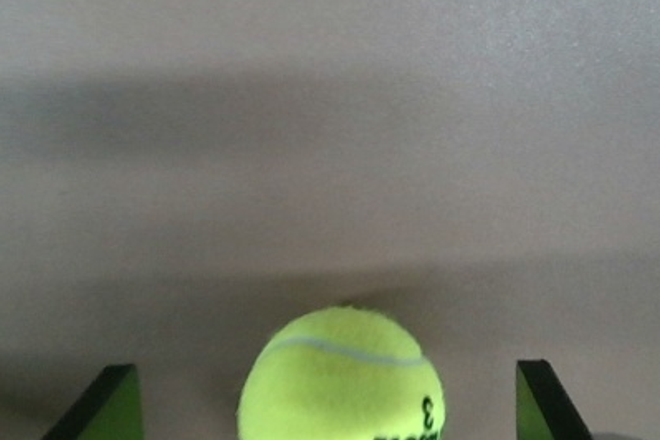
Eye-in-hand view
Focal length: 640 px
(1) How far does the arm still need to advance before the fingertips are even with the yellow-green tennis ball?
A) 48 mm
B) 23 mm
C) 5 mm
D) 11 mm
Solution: B) 23 mm
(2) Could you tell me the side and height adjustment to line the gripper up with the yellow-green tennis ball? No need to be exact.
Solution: right by 3 mm and down by 18 mm
